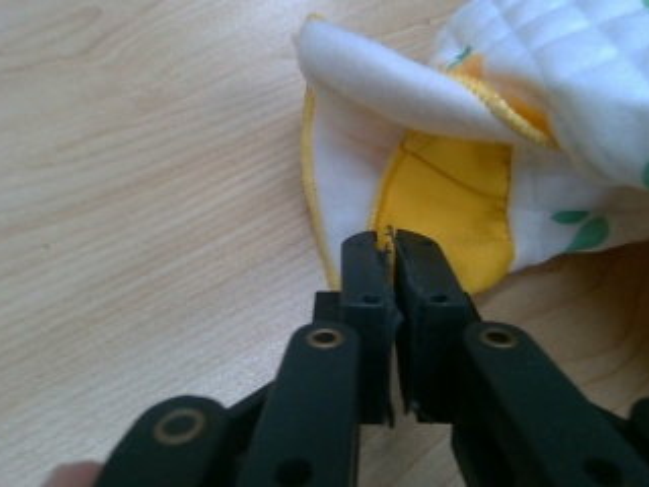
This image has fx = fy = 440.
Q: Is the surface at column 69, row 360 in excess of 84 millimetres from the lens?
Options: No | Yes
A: Yes
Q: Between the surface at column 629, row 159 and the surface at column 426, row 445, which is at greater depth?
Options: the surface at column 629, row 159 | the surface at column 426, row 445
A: the surface at column 426, row 445
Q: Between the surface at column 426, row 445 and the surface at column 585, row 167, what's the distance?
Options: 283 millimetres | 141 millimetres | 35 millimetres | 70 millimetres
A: 70 millimetres
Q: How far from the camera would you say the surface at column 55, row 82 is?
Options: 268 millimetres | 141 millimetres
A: 141 millimetres
